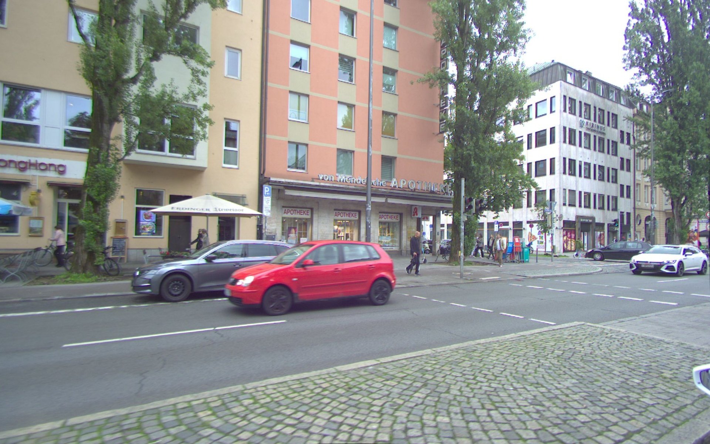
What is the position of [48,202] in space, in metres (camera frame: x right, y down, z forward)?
(-13.48, -0.93, 15.87)

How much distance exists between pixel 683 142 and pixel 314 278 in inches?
1810

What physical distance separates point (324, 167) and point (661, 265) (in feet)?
58.1

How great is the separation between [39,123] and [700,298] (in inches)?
957

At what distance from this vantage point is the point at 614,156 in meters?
45.9

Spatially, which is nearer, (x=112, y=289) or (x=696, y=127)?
(x=112, y=289)

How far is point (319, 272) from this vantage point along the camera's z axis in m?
7.61

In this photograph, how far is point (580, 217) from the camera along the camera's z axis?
41.4m

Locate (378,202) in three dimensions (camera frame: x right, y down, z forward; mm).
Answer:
(1351, -1386, 24206)

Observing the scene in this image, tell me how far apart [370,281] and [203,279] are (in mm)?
4198

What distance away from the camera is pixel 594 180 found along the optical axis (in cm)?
4335

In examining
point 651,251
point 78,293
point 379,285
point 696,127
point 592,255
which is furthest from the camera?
point 696,127

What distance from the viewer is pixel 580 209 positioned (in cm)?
4175

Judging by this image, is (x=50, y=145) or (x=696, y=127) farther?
(x=696, y=127)

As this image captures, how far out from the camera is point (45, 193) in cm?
1582

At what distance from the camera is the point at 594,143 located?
43.5 meters

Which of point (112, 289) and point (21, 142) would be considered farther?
point (21, 142)

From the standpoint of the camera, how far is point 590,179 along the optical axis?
141 feet

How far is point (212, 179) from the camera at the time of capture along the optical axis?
1925 cm

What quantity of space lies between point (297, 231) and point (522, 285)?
14459 mm

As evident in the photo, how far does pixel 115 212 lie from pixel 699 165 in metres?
50.0

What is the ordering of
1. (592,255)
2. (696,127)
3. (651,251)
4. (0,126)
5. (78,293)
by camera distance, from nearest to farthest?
(78,293) < (0,126) < (651,251) < (592,255) < (696,127)

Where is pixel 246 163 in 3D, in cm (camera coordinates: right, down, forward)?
(-614, -325, 2013)
